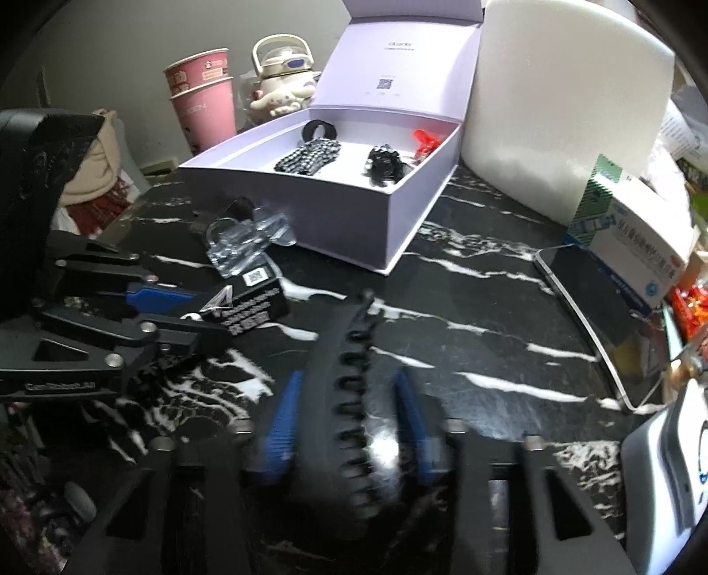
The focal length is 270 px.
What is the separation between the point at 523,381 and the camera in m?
0.12

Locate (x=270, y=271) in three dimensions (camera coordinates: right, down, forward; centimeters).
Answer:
(-4.3, -1.7, 14.6)

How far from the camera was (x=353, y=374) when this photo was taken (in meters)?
0.12

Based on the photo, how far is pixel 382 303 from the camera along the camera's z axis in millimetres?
161

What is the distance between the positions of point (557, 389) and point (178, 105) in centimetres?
44.5

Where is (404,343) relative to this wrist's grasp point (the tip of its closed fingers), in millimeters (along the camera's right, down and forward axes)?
(29, -14, 14)

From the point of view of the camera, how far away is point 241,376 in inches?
5.29

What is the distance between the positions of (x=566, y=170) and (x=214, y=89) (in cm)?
39.0

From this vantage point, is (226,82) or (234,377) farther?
(226,82)

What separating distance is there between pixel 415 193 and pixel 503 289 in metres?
0.09

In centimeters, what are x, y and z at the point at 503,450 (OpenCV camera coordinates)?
(5.0, 4.8, 6.8)

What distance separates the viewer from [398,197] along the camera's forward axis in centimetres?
14.3

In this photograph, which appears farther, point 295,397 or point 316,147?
point 316,147

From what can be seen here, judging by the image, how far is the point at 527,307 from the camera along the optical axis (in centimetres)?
15.2

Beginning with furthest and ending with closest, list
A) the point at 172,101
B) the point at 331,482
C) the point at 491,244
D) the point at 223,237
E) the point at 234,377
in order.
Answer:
the point at 172,101 > the point at 491,244 > the point at 223,237 > the point at 234,377 > the point at 331,482

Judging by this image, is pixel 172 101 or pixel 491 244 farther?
pixel 172 101

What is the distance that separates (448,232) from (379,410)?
0.15 metres

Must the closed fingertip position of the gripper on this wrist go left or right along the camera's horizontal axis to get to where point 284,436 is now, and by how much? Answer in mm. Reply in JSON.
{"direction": "left", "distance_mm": 22}

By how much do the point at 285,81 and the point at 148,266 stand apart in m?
0.32

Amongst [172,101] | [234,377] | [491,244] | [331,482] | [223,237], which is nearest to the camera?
[331,482]

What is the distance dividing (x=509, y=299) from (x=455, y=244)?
6.0 cm

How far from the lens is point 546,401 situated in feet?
0.37

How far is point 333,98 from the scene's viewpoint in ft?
1.00

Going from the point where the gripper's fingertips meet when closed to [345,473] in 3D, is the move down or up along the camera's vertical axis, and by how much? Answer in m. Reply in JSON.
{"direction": "down", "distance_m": 0.023}

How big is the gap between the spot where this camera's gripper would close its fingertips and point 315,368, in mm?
23

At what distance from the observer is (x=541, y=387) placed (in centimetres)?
11.8

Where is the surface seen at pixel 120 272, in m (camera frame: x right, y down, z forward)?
(-0.130, -0.017, 0.114)
